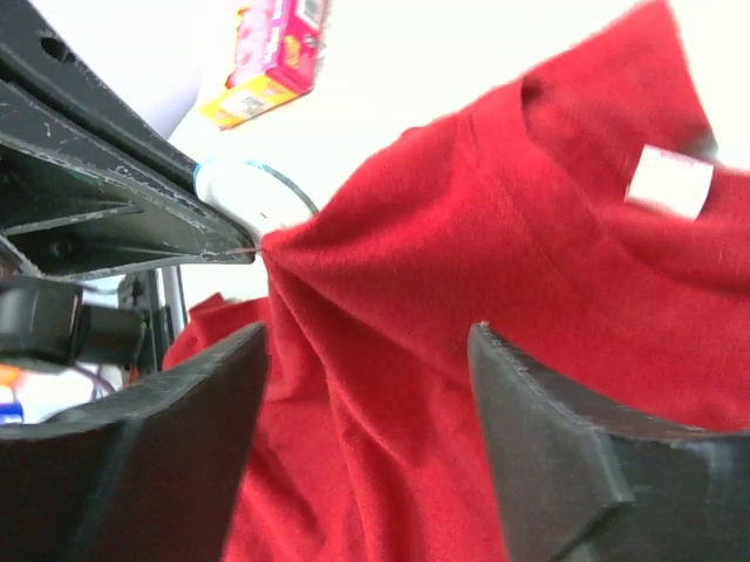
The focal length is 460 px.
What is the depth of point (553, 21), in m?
0.276
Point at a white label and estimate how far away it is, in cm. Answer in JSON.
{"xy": [670, 184], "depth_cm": 21.0}
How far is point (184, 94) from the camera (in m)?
0.592
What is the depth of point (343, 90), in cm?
38.9
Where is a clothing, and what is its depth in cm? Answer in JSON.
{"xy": [358, 494], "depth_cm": 26.5}
